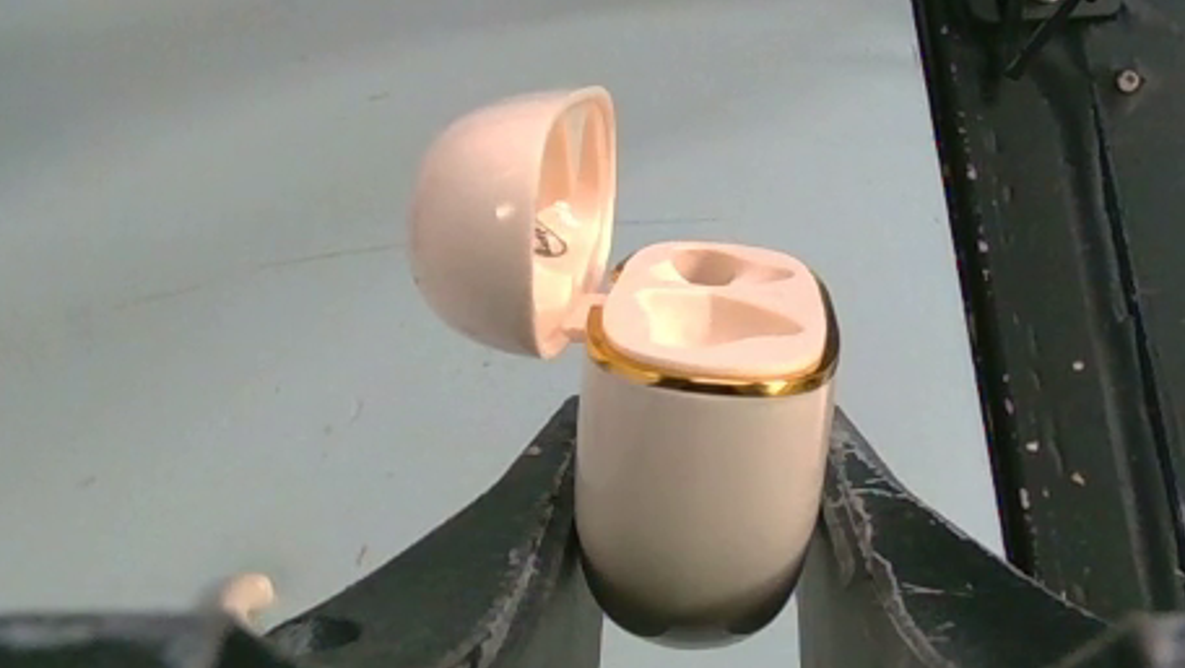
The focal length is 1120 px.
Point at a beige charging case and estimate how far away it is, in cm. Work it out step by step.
Pixel: (702, 437)
Edge pixels: (511, 100), (791, 581)
Span in the image = sqrt((791 - 511)^2 + (581 - 100)^2) = 557 px
Real span ≈ 4.9 cm
Depth = focal length * real span / span in the image = 1120 * 4.9 / 557 = 9.9 cm
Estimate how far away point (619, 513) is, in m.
0.096
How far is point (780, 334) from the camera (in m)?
0.100
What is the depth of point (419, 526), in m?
0.420
